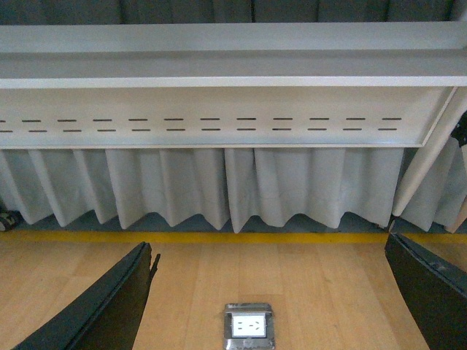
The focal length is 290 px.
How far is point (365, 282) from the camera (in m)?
0.777
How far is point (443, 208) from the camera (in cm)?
87.9
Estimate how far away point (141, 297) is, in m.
0.090
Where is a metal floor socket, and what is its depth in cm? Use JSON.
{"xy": [250, 332], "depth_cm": 64.1}
